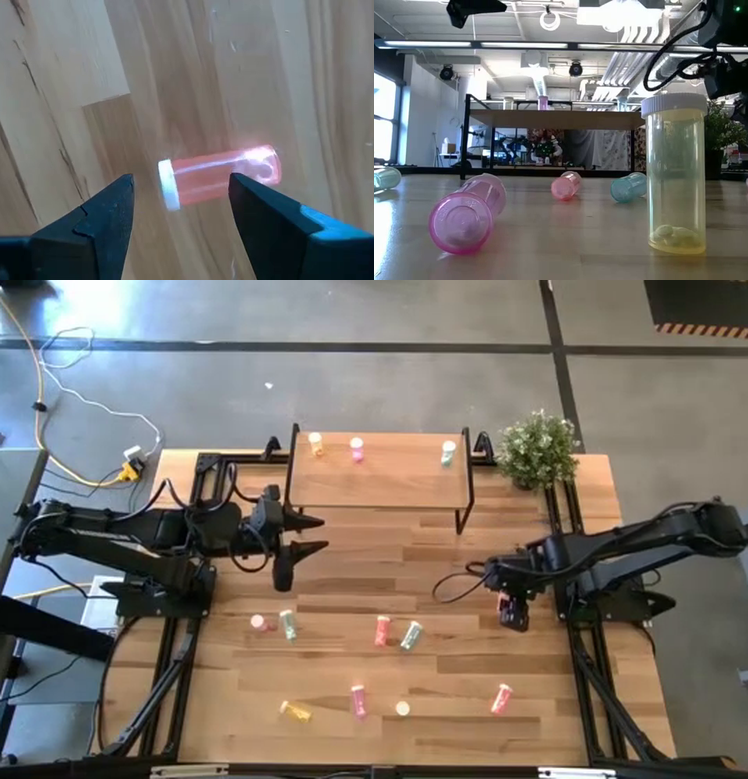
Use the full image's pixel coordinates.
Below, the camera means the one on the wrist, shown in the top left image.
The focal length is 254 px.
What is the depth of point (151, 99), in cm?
14.8
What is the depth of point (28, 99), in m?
0.155
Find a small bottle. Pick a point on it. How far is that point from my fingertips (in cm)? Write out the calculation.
Where the fingertips would meet: pixel (186, 182), depth ≈ 10.9 cm
Small bottle: pixel (219, 177), depth ≈ 14.3 cm
Forward = object depth - fingertip depth = 14.3 - 10.9 = 3.4 cm
Right of the fingertips ≈ 2.2 cm
Down from the fingertips ≈ 0.2 cm
Distance = √(forward² + right² + down²) = √(3.4² + 2.2² + 0.2²) = 4.1 cm
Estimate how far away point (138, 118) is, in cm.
15.1
